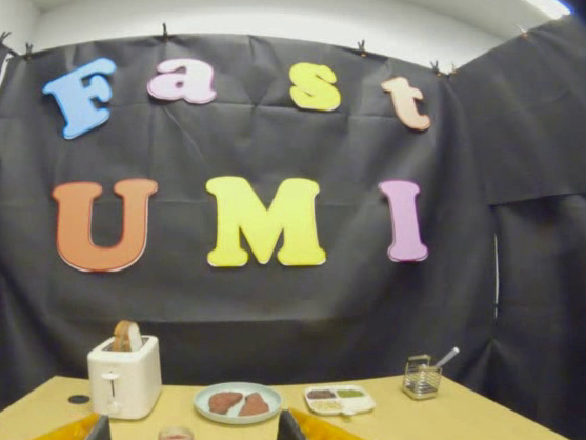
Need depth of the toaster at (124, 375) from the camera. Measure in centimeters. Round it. 53 cm.
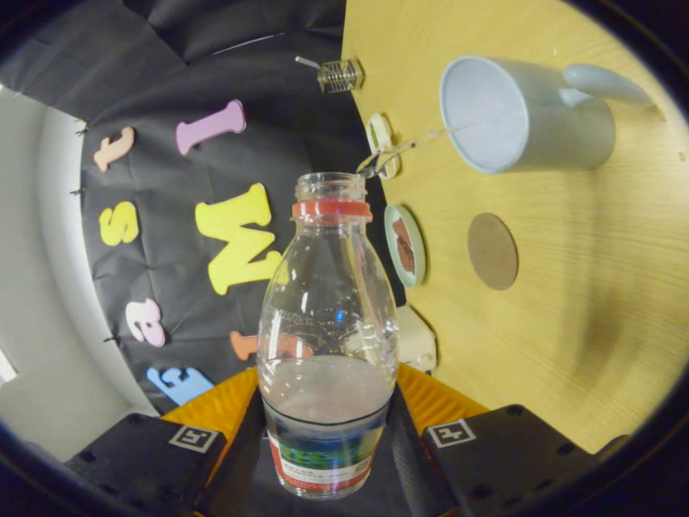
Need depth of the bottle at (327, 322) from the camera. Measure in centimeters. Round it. 9 cm.
